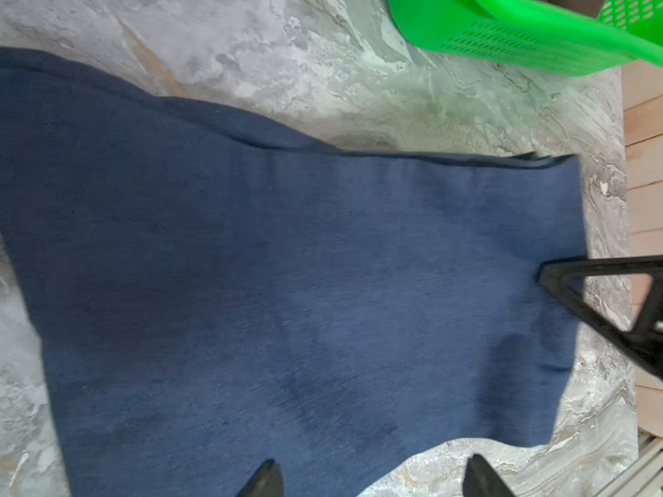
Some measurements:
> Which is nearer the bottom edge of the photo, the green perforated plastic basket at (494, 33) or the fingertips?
The fingertips.
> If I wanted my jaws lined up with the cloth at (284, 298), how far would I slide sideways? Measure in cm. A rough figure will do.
Left 5 cm.
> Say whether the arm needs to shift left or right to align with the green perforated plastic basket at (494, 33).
Right.
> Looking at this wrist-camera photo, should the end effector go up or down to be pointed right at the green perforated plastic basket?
Up.
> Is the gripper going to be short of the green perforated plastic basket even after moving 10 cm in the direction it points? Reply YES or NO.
YES.
